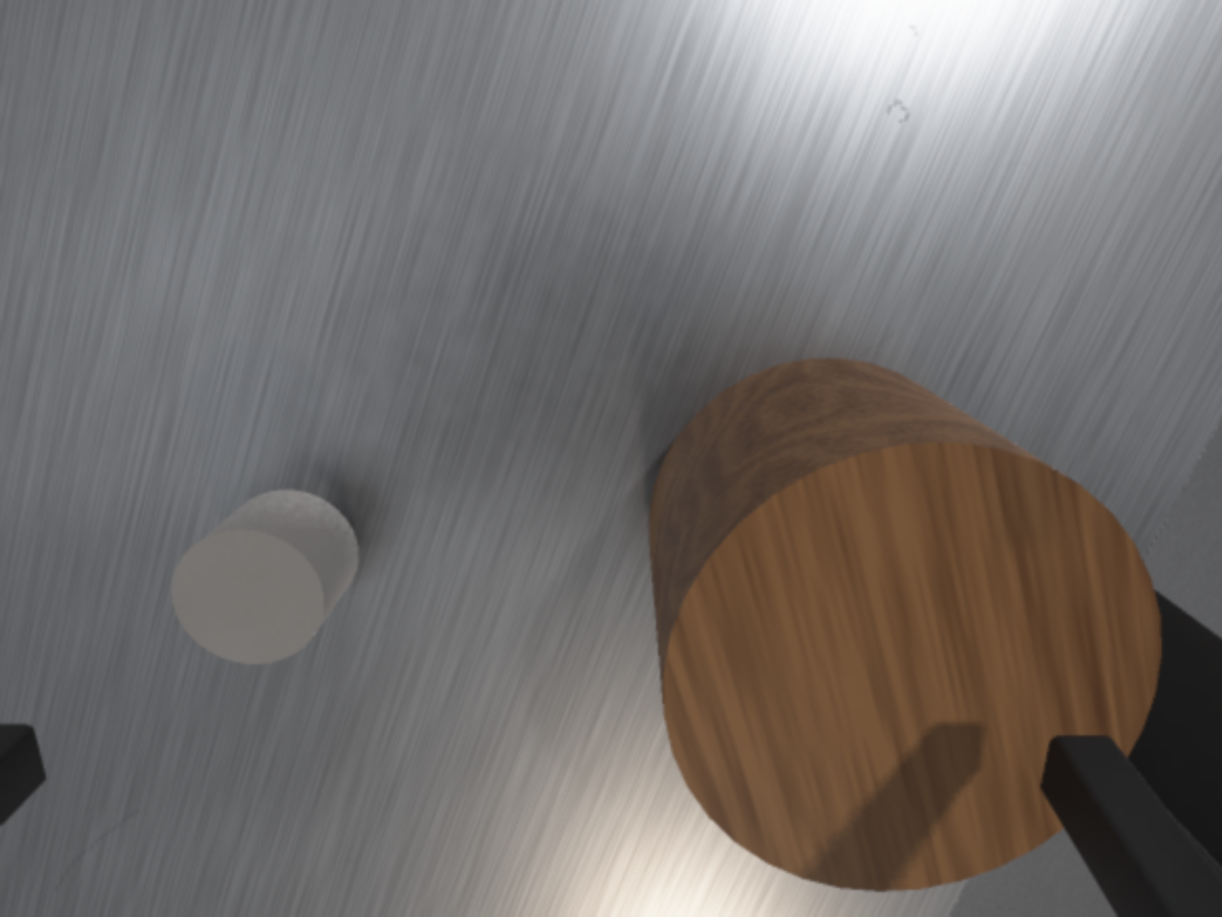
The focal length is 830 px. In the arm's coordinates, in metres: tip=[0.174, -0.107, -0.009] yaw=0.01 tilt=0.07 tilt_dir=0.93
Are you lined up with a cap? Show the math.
Cap: pixel (266, 577)
Going straight down, the gripper lands at: (578, 525)
Offset right in the picture ≈ -0.047 m
Offset up in the picture ≈ -0.001 m
Picture right, in the arm's axes = (cos(yaw), sin(yaw)) = (cos(0.01), sin(0.01)) = (1.000, 0.010)
Picture up, in the arm's axes = (-sin(yaw), cos(yaw)) = (-0.010, 1.000)
Move = offset right × picture right + offset up × picture up = -0.047 × (1.000, 0.010) + (-0.001) × (-0.010, 1.000) = (-0.047, -0.001) m
Goal = tip + move = (0.174, -0.107) + (-0.047, -0.001) = (0.127, -0.108) m
Distance to move = √((-0.047)² + (-0.001)²) = 0.047 m
Lined up (within 0.02 m)? 0.047 ≥ 0.02, so no
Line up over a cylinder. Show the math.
Cylinder: pixel (884, 627)
Going straight down, the gripper lands at: (578, 525)
Offset right in the picture ≈ 0.039 m
Offset up in the picture ≈ 0.008 m, after correcting for the viewing angle (in raw pixels, the point is below the landing spot)
Picture right, in the arm's axes = (cos(yaw), sin(yaw)) = (cos(0.01), sin(0.01)) = (1.000, 0.010)
Picture up, in the arm's axes = (-sin(yaw), cos(yaw)) = (-0.010, 1.000)
Move = offset right × picture right + offset up × picture up = 0.039 × (1.000, 0.010) + 0.008 × (-0.010, 1.000) = (0.039, 0.008) m
Goal = tip + move = (0.174, -0.107) + (0.039, 0.008) = (0.213, -0.099) m
Distance to move = √(0.039² + 0.008²) = 0.040 m
Lined up before moving (within 0.02 m)? 0.040 ≥ 0.02, so no
